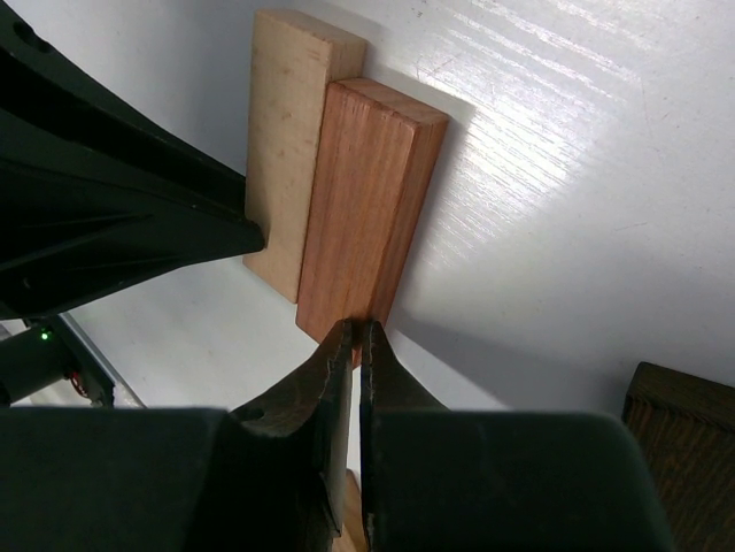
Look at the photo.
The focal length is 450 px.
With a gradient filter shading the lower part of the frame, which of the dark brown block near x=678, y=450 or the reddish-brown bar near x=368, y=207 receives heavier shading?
the dark brown block

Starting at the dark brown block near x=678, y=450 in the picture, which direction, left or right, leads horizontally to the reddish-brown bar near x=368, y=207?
left

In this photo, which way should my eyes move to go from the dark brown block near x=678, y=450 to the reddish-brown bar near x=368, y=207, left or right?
left

